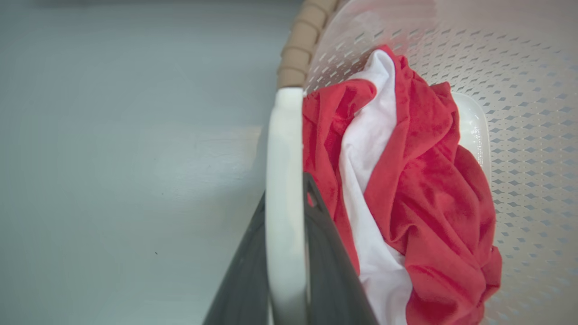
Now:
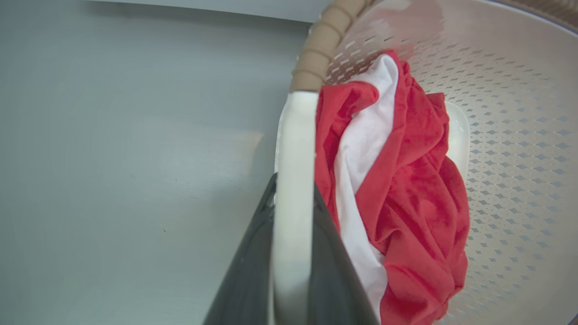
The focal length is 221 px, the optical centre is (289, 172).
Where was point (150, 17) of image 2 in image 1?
out of view
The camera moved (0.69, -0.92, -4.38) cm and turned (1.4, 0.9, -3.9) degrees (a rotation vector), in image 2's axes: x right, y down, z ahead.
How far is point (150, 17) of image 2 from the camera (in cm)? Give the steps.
Match in image 1: out of view, so can't triangulate
Estimated depth ≈ 22.6 cm
